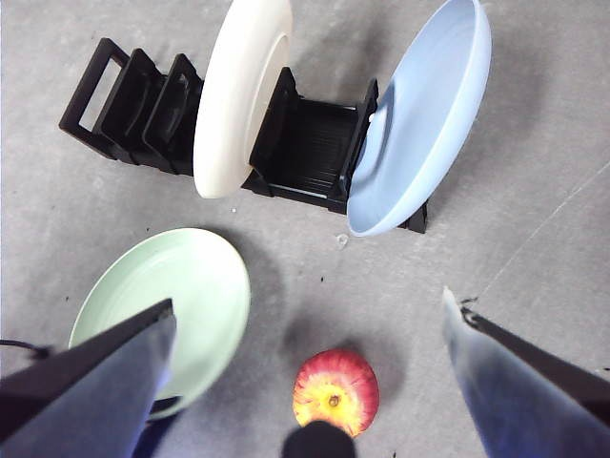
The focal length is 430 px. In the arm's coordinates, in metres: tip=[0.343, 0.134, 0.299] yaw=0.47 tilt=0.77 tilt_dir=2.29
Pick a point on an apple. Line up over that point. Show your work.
Apple: at (335, 384)
Where the gripper would land: (382, 367)
Offset right in the picture ≈ -0.032 m
Offset up in the picture ≈ -0.016 m
Picture right, in the arm's axes = (cos(yaw), sin(yaw)) = (cos(0.47), sin(0.47)) = (0.892, 0.453)
Picture up, in the arm's axes = (-sin(yaw), cos(yaw)) = (-0.453, 0.892)
Move = offset right × picture right + offset up × picture up = -0.032 × (0.892, 0.453) + (-0.016) × (-0.453, 0.892) = (-0.021, -0.029) m
Goal = tip + move = (0.343, 0.134) + (-0.021, -0.029) = (0.322, 0.105) m
Distance to move = √((-0.021)² + (-0.029)²) = 0.036 m
Lined up before the move (within 0.02 m)? 0.036 ≥ 0.02, so no
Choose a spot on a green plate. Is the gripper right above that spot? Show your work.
Green plate: at (189, 266)
Where the gripper would land: (382, 367)
Offset right in the picture ≈ -0.202 m
Offset up in the picture ≈ 0.104 m
Picture right, in the arm's axes = (cos(yaw), sin(yaw)) = (cos(0.47), sin(0.47)) = (0.892, 0.453)
Picture up, in the arm's axes = (-sin(yaw), cos(yaw)) = (-0.453, 0.892)
Move = offset right × picture right + offset up × picture up = -0.202 × (0.892, 0.453) + 0.104 × (-0.453, 0.892) = (-0.227, 0.001) m
Goal = tip + move = (0.343, 0.134) + (-0.227, 0.001) = (0.116, 0.135) m
Distance to move = √((-0.227)² + 0.001²) = 0.227 m
Lined up (within 0.02 m)? 0.227 ≥ 0.02, so no
